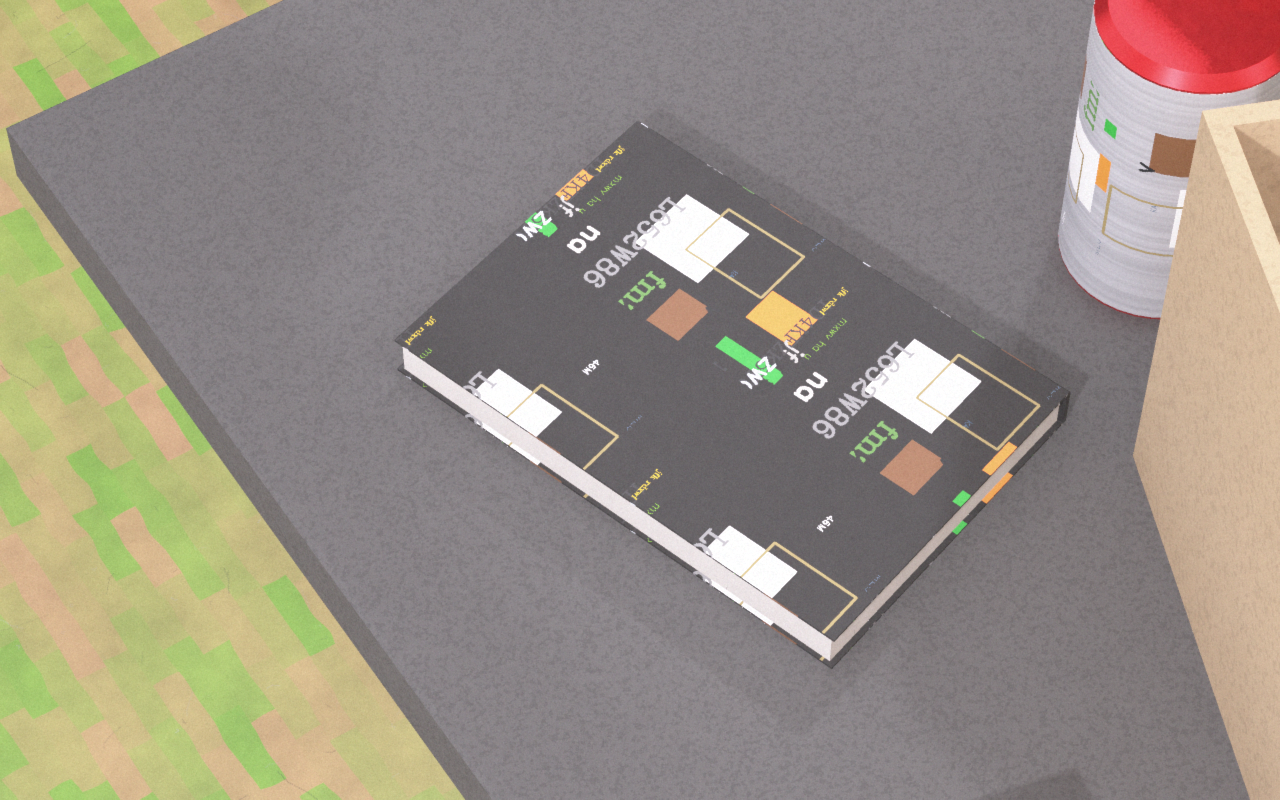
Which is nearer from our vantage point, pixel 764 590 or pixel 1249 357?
pixel 1249 357

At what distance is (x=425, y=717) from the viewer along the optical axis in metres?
1.058

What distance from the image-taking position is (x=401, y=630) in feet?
3.500

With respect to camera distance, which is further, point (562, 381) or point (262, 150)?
point (262, 150)

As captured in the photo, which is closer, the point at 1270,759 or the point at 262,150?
the point at 1270,759

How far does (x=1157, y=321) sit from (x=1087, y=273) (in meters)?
0.030

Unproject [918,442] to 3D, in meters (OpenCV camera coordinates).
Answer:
(0.090, 0.014, 1.090)

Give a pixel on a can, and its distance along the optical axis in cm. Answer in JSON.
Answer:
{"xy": [1152, 132], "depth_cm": 106.5}

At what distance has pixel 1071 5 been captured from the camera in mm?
1228

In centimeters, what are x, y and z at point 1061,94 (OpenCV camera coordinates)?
(15.0, -10.9, 120.2)

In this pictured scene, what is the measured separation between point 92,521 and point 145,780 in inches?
7.86

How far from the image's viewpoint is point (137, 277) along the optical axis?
3.780 ft

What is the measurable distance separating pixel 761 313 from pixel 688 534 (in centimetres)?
9.2

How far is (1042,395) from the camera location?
1.101 meters

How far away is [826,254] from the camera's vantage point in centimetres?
113.7

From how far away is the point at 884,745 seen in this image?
1.042 meters

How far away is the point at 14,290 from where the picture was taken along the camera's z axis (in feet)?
7.541

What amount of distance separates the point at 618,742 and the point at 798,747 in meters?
0.056
